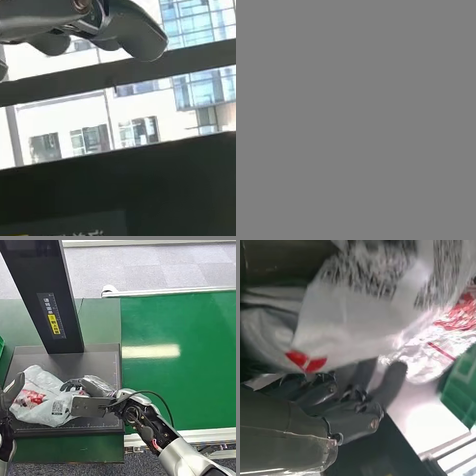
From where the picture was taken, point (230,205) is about 11.9 inches away.
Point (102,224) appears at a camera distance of 12.1 inches.
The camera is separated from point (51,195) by 12.3 inches.
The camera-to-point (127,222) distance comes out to 12.1 inches.
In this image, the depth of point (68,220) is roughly 12.2 inches.
